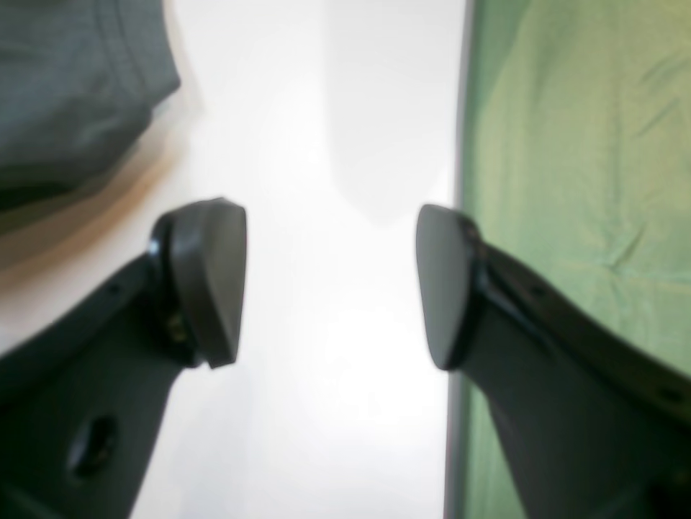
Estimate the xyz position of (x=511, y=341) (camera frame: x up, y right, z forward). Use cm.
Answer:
(-1.5, 3.1, 7.5)

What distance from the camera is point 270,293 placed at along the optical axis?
0.190 metres

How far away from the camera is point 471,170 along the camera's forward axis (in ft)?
0.818

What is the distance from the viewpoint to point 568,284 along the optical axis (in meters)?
0.273

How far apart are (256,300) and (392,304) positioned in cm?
7.5

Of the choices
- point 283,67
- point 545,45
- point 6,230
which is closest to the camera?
point 6,230

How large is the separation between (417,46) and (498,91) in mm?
63

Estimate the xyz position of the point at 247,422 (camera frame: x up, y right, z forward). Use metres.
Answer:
(-0.074, -0.045, 0.178)

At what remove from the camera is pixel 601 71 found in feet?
1.053

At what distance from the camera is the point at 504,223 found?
9.98 inches

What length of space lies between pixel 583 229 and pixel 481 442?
6.57 inches

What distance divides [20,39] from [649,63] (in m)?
0.455

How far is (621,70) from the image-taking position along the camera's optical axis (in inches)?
13.14

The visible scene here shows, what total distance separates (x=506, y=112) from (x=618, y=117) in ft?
0.415

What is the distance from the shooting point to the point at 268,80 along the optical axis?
203 millimetres

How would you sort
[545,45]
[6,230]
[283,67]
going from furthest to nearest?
[545,45] > [283,67] > [6,230]

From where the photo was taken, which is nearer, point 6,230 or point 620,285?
point 6,230

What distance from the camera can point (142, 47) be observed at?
0.556ft

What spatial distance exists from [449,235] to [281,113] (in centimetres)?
14.4

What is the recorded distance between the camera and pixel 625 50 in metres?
0.340

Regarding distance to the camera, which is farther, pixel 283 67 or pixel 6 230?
pixel 283 67

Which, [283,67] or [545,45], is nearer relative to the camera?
[283,67]

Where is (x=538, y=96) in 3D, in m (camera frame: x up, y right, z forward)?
(0.115, 0.136, 0.283)
